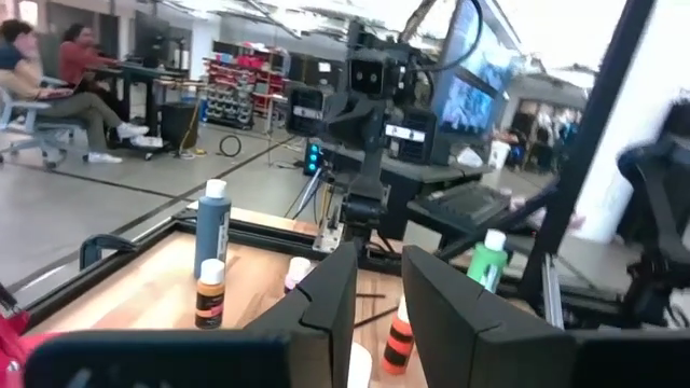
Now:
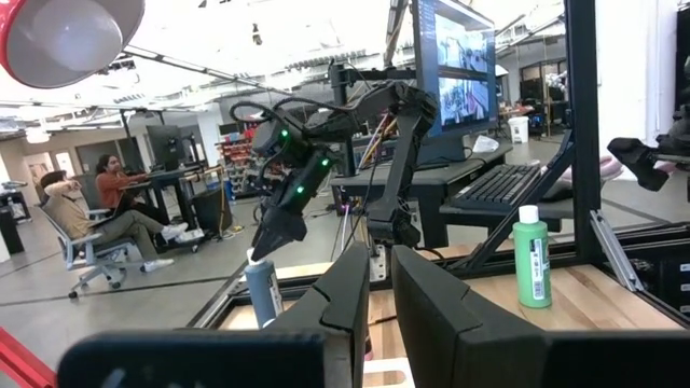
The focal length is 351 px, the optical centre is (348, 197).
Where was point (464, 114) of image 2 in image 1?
[462, 122]
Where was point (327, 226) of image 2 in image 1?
[289, 181]
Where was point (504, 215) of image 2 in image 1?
[466, 232]
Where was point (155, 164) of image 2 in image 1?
[133, 54]
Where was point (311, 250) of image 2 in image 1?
[266, 198]
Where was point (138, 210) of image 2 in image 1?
[99, 96]
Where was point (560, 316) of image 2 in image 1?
hidden
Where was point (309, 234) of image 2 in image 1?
[270, 182]
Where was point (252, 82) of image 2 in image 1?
[263, 9]
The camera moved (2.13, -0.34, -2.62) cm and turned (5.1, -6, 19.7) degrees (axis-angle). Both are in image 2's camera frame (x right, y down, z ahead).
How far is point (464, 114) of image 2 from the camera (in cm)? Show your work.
In image 1: (462, 122)
Lens distortion: small
Corrected for the turn = (462, 122) rotated by (-5.1, 6, -19.7) degrees = (473, 111)
Disparity in x = 473 - 464 = 9 px, too small to triangulate
Depth ≈ 113.3 cm
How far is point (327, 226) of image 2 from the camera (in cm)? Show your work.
In image 1: (289, 181)
Lens distortion: small
Corrected for the turn = (289, 181) rotated by (-5.1, 6, -19.7) degrees = (329, 226)
Disparity in x = 329 - 327 = 2 px, too small to triangulate
Depth ≈ 406.1 cm
